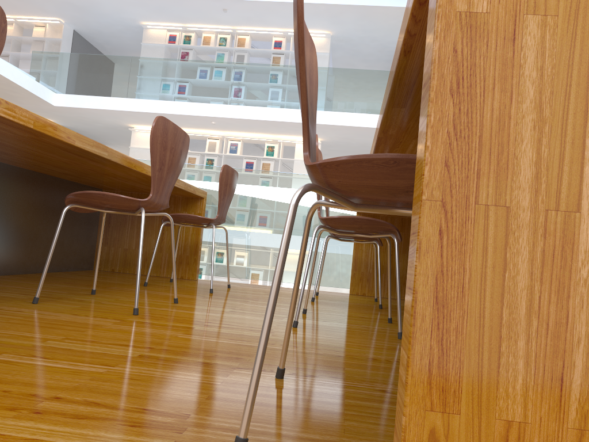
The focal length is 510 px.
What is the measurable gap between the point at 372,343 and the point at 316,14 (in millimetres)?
8242

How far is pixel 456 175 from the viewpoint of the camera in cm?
37

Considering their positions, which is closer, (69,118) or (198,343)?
(198,343)

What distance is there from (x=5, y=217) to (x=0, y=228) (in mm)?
59

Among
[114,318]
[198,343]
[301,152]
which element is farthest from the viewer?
[301,152]

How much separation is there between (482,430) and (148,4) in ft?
32.6

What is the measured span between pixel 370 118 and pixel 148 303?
6.73m

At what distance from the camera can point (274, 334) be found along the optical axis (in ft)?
5.21

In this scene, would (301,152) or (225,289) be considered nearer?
(225,289)

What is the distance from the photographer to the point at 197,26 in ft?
32.0

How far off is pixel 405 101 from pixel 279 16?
28.8 ft

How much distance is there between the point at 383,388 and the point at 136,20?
10.2 meters

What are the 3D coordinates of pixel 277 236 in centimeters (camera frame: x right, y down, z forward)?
(-12, 11, 356)

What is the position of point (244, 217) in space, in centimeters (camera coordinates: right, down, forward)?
(-35, -2, 357)

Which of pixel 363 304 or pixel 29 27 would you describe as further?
pixel 29 27

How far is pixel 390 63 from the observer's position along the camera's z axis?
10.7 m

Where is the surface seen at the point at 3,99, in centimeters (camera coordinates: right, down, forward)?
(-81, -34, 141)

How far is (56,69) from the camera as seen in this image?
351 inches

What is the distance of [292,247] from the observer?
11.7 ft

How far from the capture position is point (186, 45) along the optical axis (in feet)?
32.2

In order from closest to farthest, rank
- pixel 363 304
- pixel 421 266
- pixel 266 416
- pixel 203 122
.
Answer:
pixel 421 266, pixel 266 416, pixel 363 304, pixel 203 122

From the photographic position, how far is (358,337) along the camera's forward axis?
1.67 metres

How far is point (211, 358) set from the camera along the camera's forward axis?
1.18 metres
